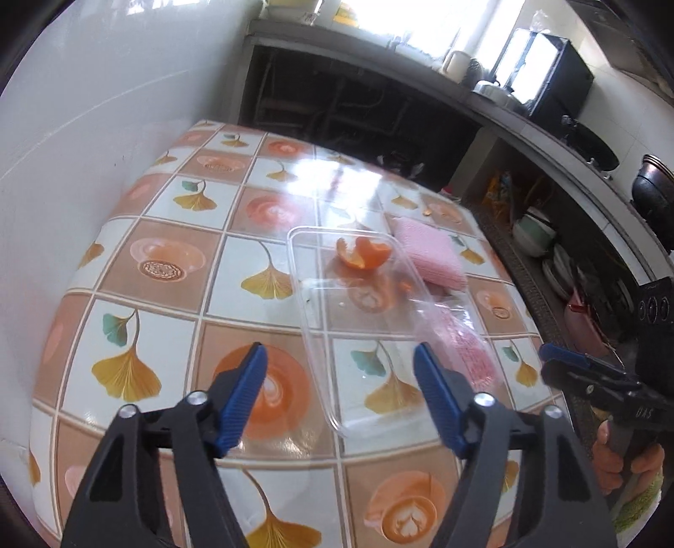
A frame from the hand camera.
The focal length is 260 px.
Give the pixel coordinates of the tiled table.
<168, 295>
